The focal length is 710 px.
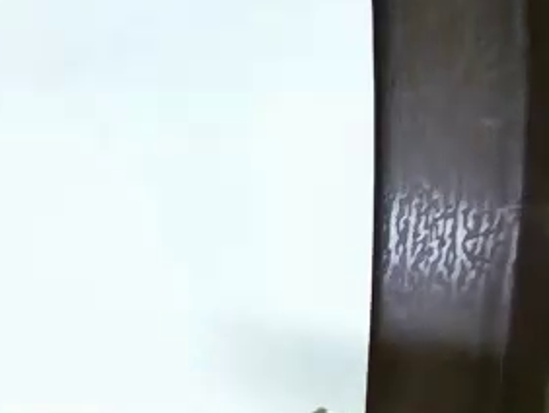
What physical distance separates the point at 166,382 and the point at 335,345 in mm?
66

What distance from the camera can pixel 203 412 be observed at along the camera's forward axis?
0.23m

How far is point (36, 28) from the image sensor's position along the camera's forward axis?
255 millimetres

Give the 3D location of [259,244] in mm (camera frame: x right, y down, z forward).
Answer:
(-4, 12, 216)

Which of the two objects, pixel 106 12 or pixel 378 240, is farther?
pixel 106 12

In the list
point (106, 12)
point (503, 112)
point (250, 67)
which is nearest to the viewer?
point (503, 112)

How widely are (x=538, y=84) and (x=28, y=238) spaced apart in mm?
194

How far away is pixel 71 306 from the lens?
0.26 meters

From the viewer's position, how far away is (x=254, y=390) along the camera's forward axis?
0.22 m

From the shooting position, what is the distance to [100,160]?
24.4 cm

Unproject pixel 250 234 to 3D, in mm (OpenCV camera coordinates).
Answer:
(-7, 9, 217)

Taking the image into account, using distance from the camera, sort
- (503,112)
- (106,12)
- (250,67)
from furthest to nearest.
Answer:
1. (106,12)
2. (250,67)
3. (503,112)

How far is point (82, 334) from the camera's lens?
0.832ft

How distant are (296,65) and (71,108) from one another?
0.09 meters

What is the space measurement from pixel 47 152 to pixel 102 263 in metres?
0.05

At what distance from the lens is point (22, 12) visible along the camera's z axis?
258mm

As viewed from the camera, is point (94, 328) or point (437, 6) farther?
point (94, 328)

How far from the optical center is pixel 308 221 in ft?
0.68

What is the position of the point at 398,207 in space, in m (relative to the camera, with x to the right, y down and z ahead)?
(0.035, 0.000, 0.196)

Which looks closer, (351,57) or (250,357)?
(351,57)

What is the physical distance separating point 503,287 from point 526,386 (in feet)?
0.09

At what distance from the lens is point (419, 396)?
0.20 m

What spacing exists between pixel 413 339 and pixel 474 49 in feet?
0.27
